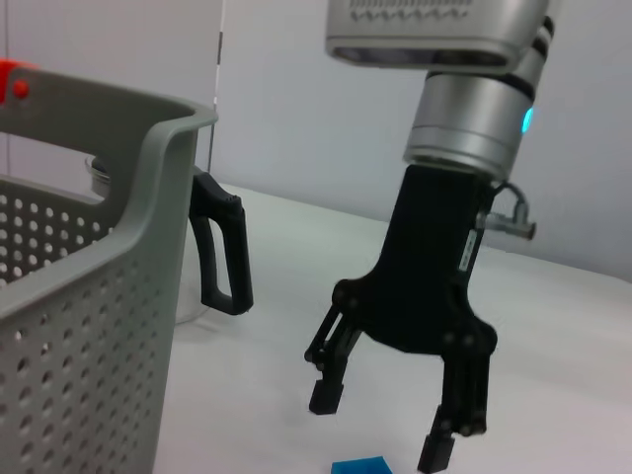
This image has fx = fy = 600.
Operator: Give the depth of point (357,178) relative to the camera.
A: 170.2 centimetres B: 84.3 centimetres C: 119.8 centimetres D: 241.7 centimetres
Robot: B
Operator: Give the depth of point (592,182) relative to the camera.
A: 27.3 centimetres B: 129.1 centimetres C: 45.9 centimetres D: 77.0 centimetres
Robot: D
Operator: Give the depth of point (286,199) relative to the camera.
A: 85.9 centimetres B: 180.1 centimetres
Robot: A
